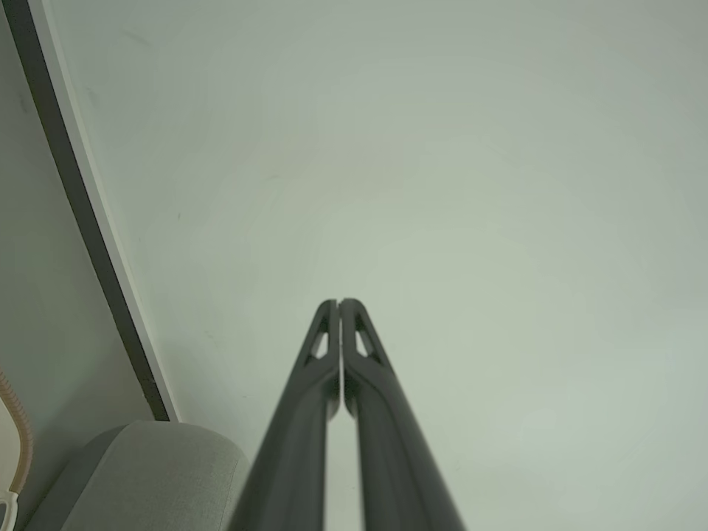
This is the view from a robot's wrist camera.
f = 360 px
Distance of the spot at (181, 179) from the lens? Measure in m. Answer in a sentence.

From the viewpoint of this photo, the spot at (181, 179) is 0.616 m away.

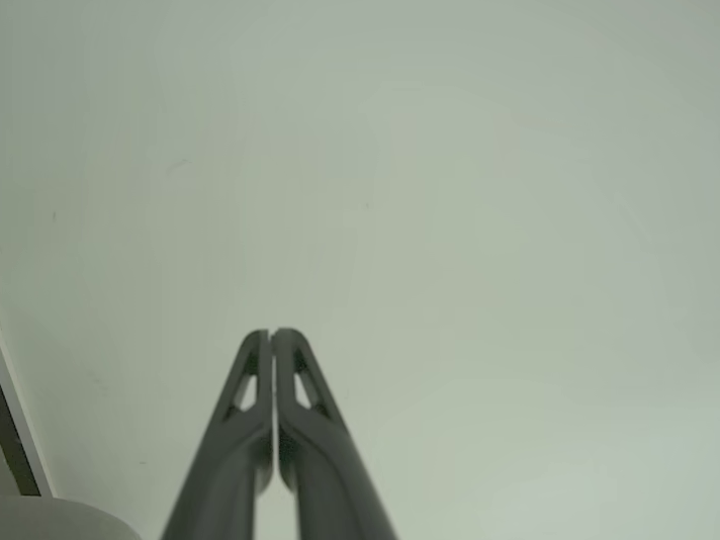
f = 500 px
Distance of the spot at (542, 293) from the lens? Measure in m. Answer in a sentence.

From the viewpoint of this photo, the spot at (542, 293) is 0.762 m away.

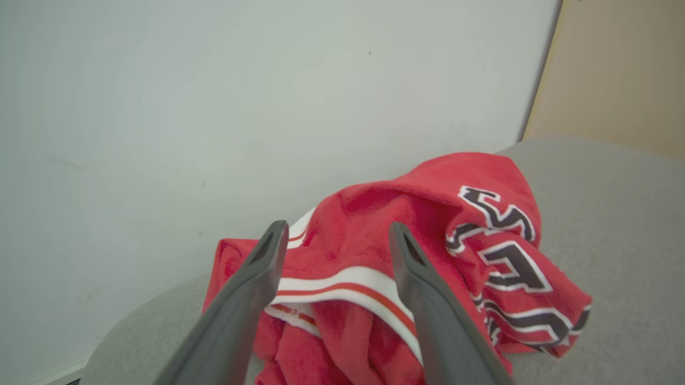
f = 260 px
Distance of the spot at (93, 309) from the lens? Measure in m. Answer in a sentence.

From the viewpoint of this photo, the spot at (93, 309) is 0.432 m away.

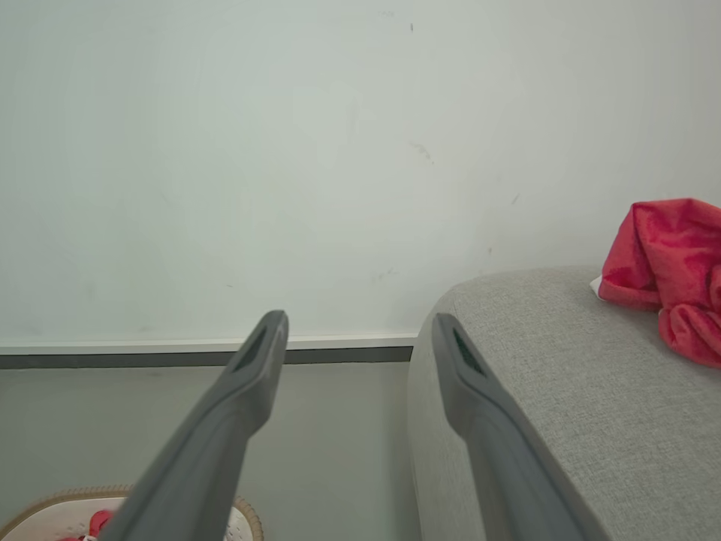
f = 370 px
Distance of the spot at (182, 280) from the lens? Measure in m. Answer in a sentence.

From the viewpoint of this photo, the spot at (182, 280) is 0.697 m away.

